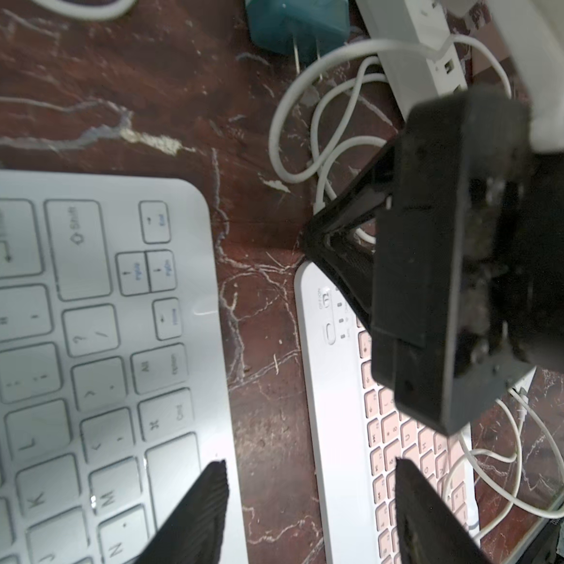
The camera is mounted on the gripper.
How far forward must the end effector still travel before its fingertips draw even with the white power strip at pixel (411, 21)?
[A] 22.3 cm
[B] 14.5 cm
[B] 14.5 cm

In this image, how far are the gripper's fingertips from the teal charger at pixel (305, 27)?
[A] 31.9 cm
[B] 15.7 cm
[B] 15.7 cm

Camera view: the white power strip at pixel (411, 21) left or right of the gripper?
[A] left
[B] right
[B] right

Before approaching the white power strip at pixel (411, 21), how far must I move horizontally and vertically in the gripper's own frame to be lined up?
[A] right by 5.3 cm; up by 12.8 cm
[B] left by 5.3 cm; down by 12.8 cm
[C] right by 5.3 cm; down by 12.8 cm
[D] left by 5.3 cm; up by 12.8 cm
[A] right by 5.3 cm; up by 12.8 cm

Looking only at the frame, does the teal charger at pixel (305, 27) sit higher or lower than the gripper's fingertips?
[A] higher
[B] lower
[A] higher

